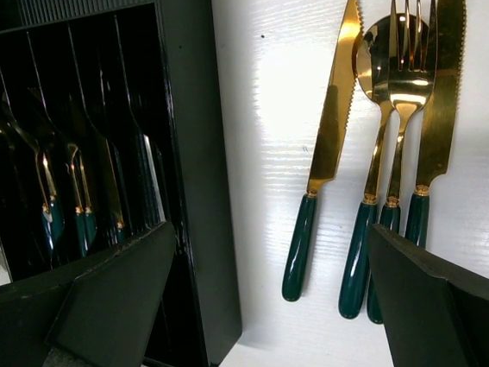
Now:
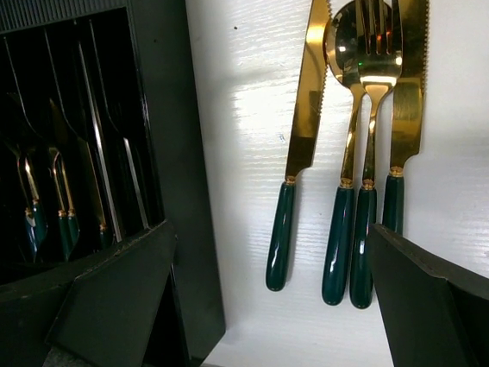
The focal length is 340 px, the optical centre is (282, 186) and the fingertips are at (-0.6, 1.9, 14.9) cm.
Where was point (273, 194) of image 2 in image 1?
[294, 204]
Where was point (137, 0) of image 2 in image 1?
out of view
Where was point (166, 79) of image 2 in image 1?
[192, 84]
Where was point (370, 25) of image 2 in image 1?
[404, 42]
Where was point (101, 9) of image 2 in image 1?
[127, 4]
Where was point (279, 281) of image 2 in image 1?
[295, 292]
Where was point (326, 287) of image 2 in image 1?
[343, 300]
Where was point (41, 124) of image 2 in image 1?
[61, 120]
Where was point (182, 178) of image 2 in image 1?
[204, 183]
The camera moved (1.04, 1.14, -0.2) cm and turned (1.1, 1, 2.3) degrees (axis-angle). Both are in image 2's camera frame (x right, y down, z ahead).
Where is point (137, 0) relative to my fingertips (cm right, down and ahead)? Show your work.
Match in image 1: out of view, so can't triangulate
Depth: about 18.3 cm
Right of the camera: about -7.9 cm
Down from the camera: about -10.2 cm
From the fingertips = (right, down, depth) - fingertips = (-7.9, -10.2, 18.3) - (-0.6, 1.9, 14.9) = (-7.3, -12.1, 3.4) cm
Between the fingers? no
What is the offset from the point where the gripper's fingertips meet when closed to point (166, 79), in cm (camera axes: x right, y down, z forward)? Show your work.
Match in image 1: (192, 84)
Lens distortion: small
Corrected for the turn = (192, 84) rotated by (-1.1, -1, -2.3) degrees = (182, 94)
Disparity in x = 182 - 166 = 16 px
Pixels from centre = 182 - 282 = -100 px
Depth = (focal length * move right - pixels from centre * move ahead) / disparity = (340 * 1.04 - (-100) * (-0.2)) / 16 = (353.6 - 20) / 16 = 333.6 / 16 = 20.9 cm
Right of the camera = (x - centre x) * depth / focal length = (166 - 282) * 20.9 / 340 = -7.1 cm
Down from the camera = (y - centre y) * depth / focal length = (79 - 186) * 20.9 / 340 = -6.6 cm
From the fingertips = (right, down, depth) - fingertips = (-7.1, -6.6, 20.9) - (-0.6, 1.9, 14.9) = (-6.5, -8.5, 6.0) cm
Between the fingers? no
